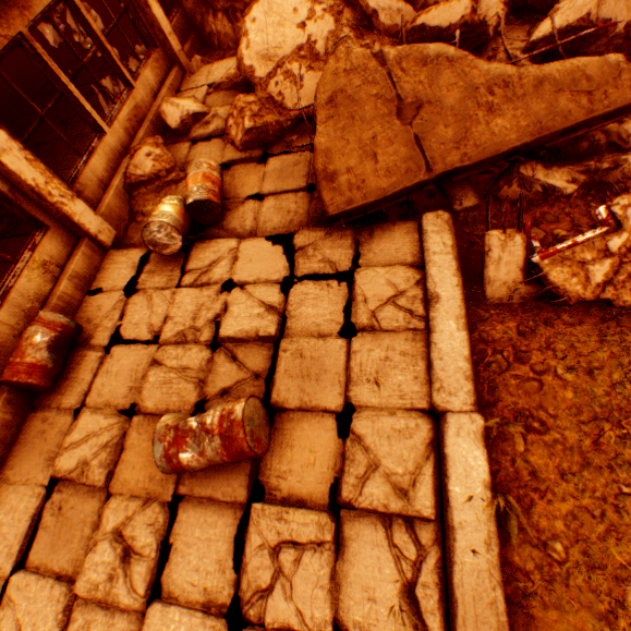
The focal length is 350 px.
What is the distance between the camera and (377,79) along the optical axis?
166 inches

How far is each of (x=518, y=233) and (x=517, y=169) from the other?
4.04ft

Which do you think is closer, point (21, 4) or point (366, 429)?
point (366, 429)

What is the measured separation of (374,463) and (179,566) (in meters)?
2.03

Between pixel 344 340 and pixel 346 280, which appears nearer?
pixel 344 340

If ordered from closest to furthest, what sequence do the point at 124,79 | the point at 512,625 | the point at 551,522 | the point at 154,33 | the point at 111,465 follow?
1. the point at 512,625
2. the point at 551,522
3. the point at 111,465
4. the point at 124,79
5. the point at 154,33

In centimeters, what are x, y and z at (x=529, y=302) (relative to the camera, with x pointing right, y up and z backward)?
(227, 14, -371)

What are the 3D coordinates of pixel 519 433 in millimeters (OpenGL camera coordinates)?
(1840, -1058, -3186)

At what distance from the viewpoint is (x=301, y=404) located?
3604mm

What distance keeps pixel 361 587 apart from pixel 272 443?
1383mm

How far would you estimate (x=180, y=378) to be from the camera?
4108 mm

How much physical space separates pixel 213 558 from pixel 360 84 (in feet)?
17.7

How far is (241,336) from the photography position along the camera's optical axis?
416cm

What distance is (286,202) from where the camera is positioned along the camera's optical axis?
17.6 feet

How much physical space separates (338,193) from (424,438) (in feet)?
9.34

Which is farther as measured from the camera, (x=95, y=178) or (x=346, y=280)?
(x=95, y=178)

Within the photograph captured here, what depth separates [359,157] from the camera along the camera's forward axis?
4159 millimetres

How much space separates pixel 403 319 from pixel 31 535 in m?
4.60

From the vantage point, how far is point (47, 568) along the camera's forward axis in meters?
3.60

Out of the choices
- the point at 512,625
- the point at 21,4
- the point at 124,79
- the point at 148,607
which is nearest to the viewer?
the point at 512,625

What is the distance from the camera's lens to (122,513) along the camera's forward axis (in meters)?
3.56

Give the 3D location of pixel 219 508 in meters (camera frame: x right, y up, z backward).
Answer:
(-0.92, -1.85, -3.41)

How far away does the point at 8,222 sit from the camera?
6335mm
